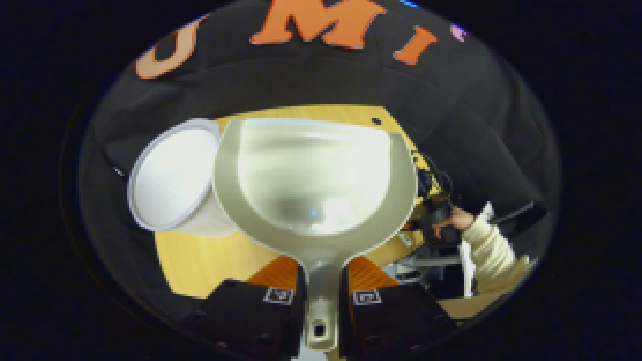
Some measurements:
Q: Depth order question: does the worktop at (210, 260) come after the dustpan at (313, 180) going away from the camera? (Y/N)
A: Y
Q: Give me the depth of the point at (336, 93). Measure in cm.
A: approximately 56.2 centimeters
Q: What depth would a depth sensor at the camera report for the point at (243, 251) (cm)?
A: approximately 36.6 centimeters
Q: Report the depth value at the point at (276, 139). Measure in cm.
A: approximately 16.1 centimeters
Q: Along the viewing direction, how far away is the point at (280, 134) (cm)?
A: approximately 16.0 centimeters
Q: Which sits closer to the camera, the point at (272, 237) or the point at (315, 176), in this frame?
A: the point at (272, 237)
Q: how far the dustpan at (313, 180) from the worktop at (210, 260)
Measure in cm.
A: approximately 43.8 centimeters
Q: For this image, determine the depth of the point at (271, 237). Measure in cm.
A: approximately 12.9 centimeters
